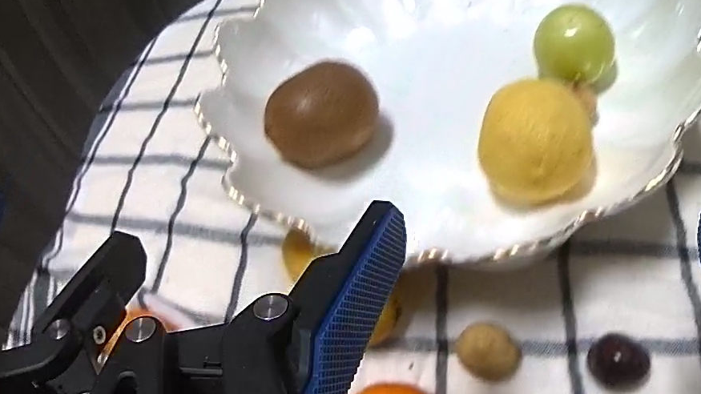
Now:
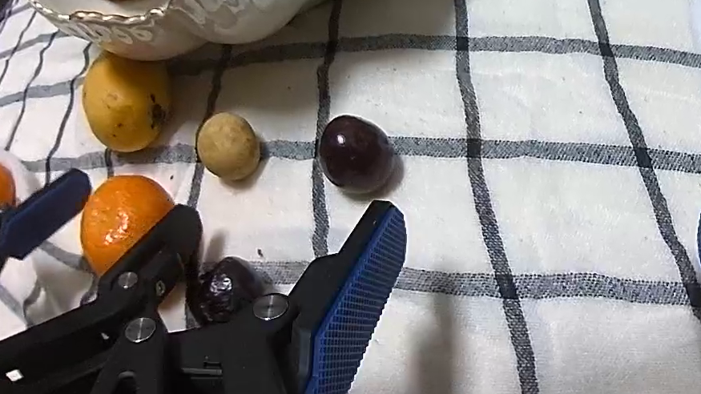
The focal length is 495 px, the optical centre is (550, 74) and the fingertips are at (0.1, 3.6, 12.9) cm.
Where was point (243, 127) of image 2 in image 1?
[507, 338]
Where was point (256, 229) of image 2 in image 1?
out of view
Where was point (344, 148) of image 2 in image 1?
[621, 362]
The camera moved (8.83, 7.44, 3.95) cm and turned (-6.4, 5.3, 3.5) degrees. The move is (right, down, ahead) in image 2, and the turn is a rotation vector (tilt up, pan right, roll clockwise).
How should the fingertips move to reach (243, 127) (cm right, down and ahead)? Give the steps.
In image 1: (507, 338)
Lens distortion: too large to triangulate
Estimated depth ~ 16.3 cm
Right of the camera ~ -11.8 cm
Down from the camera ~ 2.0 cm
From the fingertips = (right, down, depth) - fingertips = (-11.8, 2.0, 16.3) - (0.1, 3.6, 12.9) = (-11.9, -1.6, 3.4) cm
Between the fingers? no
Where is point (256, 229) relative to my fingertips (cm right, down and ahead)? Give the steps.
In image 1: out of view, so can't triangulate
Estimated depth ~ 15.5 cm
Right of the camera ~ -11.0 cm
Down from the camera ~ 5.8 cm
From the fingertips = (right, down, depth) - fingertips = (-11.0, 5.8, 15.5) - (0.1, 3.6, 12.9) = (-11.1, 2.2, 2.6) cm
Between the fingers? no
